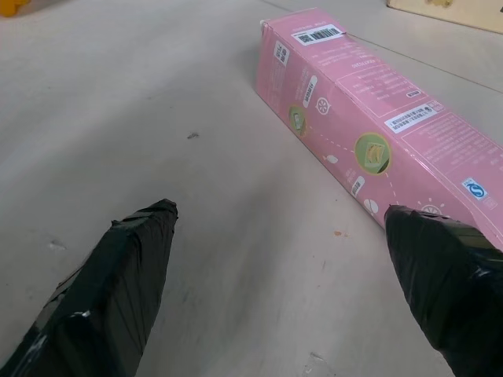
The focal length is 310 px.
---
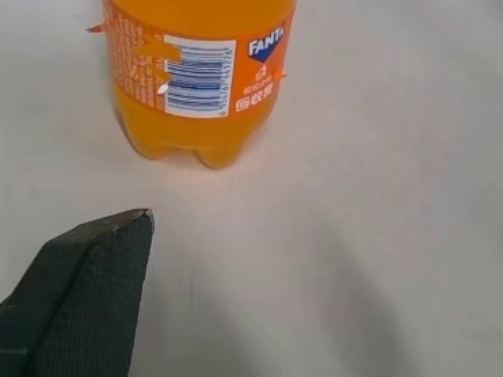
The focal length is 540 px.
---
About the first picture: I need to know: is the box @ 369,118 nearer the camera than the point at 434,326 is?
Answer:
no
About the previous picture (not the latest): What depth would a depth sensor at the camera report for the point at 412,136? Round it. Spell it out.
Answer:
sixteen centimetres
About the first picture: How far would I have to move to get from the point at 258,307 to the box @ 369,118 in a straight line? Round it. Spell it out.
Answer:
eleven centimetres
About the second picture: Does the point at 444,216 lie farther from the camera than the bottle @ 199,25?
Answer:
yes
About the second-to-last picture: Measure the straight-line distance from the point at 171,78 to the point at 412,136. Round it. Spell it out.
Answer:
eighteen centimetres
